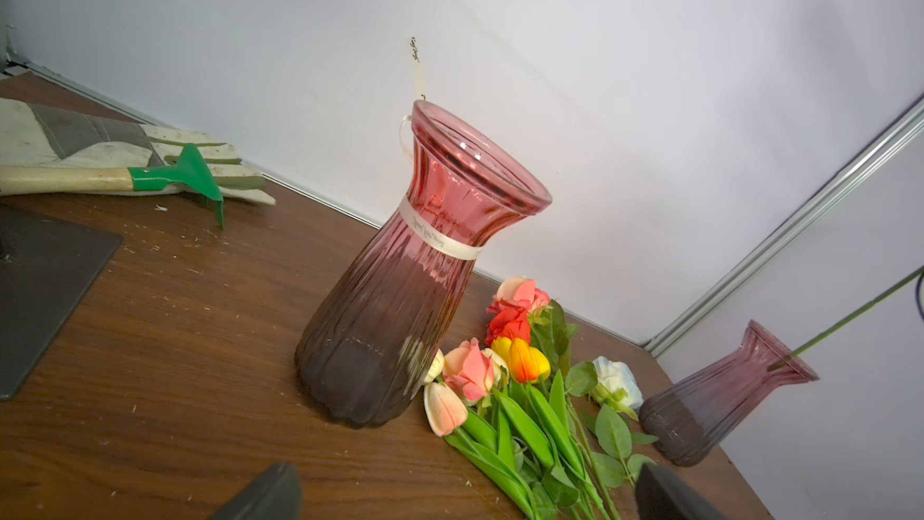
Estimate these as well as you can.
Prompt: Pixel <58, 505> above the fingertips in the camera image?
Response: No.

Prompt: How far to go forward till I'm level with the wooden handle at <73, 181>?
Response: Approximately 0.215 m.

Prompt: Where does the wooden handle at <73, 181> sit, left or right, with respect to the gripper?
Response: Left.

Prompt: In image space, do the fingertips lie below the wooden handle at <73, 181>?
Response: Yes.

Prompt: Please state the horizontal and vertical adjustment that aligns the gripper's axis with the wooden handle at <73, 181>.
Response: Left by 0.306 m, up by 0.023 m.

